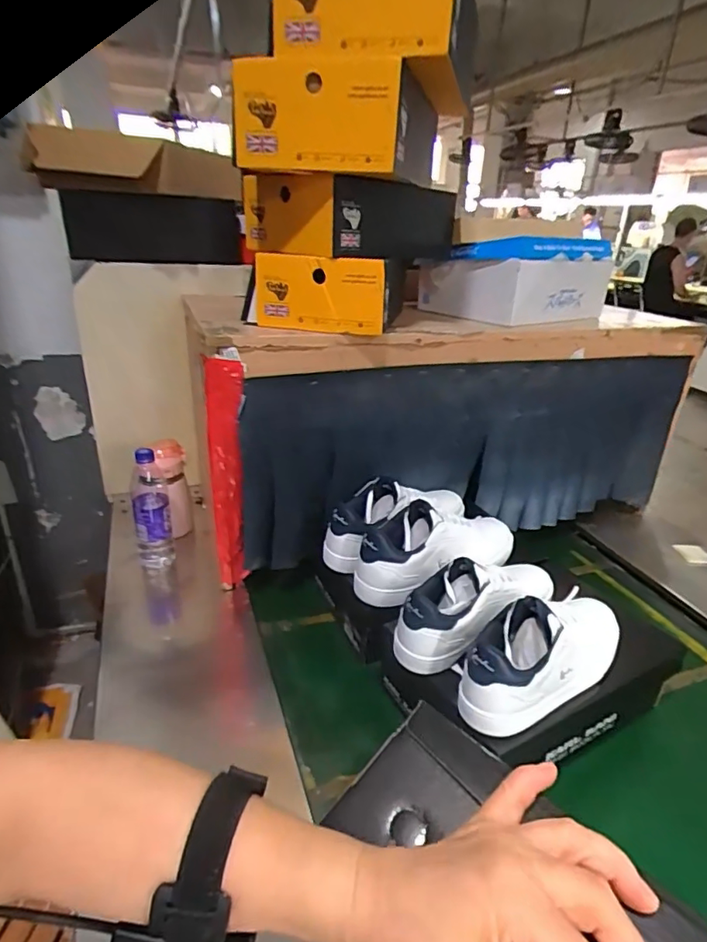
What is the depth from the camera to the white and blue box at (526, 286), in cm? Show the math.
Edges: (419, 281), (609, 281)
Physical size parallel to the image plane ≈ 38.4 cm
Size in the image = 609 − 419 = 190 px
Focal length ≈ 520 px
Depth = focal length × physical size ÷ size in the image = 520 × 38.4 ÷ 190 = 105.1 cm
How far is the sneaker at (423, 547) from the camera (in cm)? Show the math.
Edges: (353, 590), (508, 526)
Physical size parallel to the image plane ≈ 26.1 cm
Size in the image = √((508 − 353)² + (590 − 526)²) = 168 px
Depth = focal length × physical size ÷ size in the image = 520 × 26.1 ÷ 168 = 80.8 cm
